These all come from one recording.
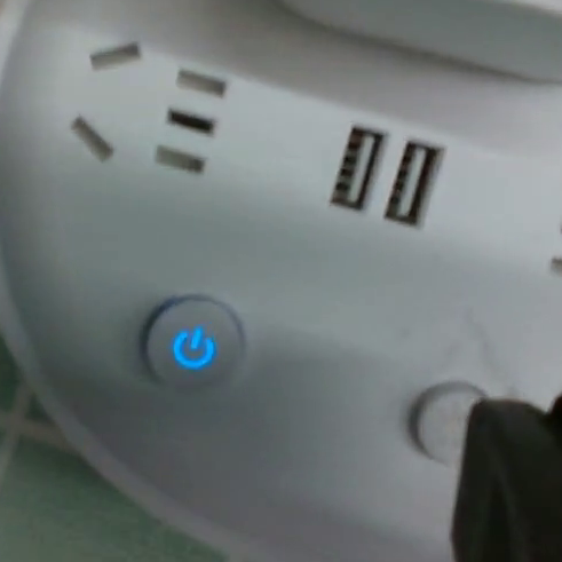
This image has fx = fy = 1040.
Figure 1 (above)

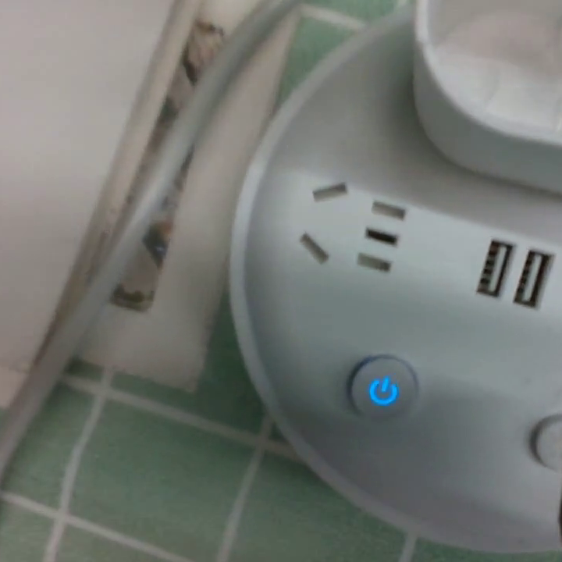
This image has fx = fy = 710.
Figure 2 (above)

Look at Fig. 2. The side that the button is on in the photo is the right.
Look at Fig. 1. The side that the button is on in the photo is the left.
